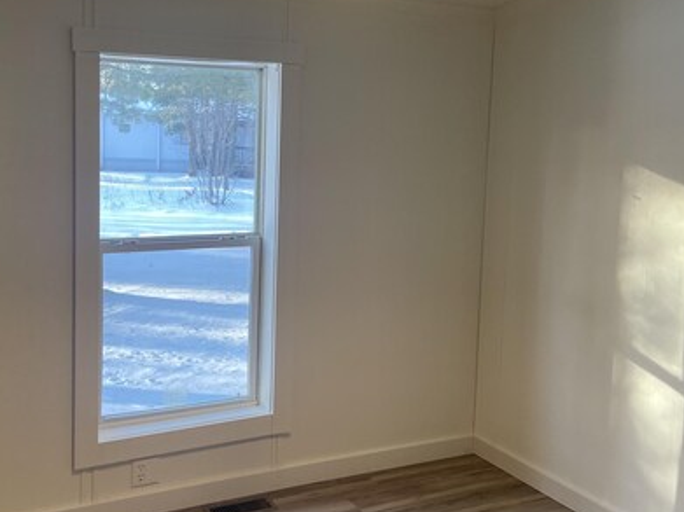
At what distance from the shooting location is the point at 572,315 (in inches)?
139

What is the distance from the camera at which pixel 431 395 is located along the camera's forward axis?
4046 mm

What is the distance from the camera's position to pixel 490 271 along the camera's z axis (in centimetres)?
401

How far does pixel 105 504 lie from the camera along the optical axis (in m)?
3.27

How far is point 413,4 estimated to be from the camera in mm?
3673

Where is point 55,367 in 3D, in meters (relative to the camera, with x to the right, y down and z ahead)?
(-1.16, 0.45, 3.11)

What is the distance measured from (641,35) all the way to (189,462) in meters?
2.61

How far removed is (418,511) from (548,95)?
1972 mm

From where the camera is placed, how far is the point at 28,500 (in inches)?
123

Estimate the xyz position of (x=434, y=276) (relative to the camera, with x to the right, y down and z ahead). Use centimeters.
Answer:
(47, 10, 395)

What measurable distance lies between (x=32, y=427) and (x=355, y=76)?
2.07 meters

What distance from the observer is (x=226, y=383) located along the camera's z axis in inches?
143

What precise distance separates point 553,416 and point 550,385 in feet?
0.47

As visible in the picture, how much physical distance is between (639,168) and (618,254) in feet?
1.21

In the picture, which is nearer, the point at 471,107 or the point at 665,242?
the point at 665,242

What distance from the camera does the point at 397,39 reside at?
12.0 ft

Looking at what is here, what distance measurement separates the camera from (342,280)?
3.70m

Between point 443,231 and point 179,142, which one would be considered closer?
point 179,142

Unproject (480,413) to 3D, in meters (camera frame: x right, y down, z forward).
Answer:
(0.72, 0.83, 4.16)

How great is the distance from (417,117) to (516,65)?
0.54m
